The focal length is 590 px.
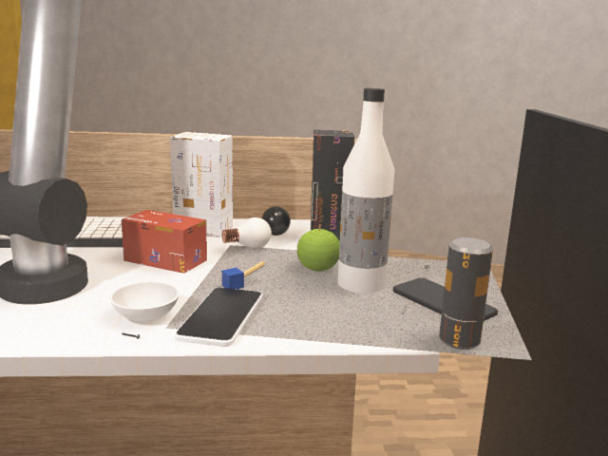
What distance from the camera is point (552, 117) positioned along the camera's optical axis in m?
1.11

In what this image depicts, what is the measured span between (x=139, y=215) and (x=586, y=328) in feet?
2.53

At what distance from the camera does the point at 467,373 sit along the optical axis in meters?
2.06

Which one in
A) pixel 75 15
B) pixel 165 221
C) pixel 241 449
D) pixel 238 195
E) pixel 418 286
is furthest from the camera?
pixel 241 449

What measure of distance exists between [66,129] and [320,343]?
1.512 ft

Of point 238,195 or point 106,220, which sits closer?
point 106,220

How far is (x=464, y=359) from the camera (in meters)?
2.15

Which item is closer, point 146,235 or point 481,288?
point 481,288

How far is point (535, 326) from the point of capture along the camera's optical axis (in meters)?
1.17

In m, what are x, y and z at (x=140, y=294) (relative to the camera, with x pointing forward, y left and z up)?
(0.837, 0.229, -0.094)

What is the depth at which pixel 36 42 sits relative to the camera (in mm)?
799

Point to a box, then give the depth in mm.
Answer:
(164, 240), 953 mm

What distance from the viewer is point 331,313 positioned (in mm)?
832

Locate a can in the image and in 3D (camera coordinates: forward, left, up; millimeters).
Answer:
(465,293), at (715, -197, -79)

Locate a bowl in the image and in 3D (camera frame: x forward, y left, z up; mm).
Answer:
(144, 299), at (836, 222, -100)

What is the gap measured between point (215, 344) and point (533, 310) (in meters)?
0.72

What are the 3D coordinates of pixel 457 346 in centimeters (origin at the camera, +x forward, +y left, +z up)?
(73.8, -19.2, -14.8)

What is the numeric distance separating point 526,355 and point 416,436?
1.09m

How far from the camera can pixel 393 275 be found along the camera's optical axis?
0.97 metres

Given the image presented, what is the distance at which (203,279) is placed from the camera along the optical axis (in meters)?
0.93
